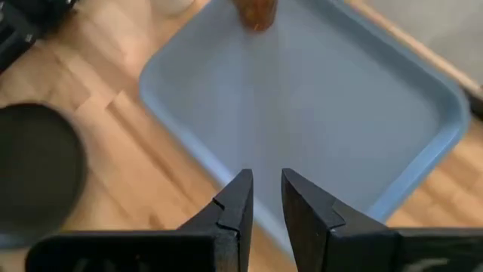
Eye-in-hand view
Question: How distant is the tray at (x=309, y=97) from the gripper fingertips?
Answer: 12.7 in

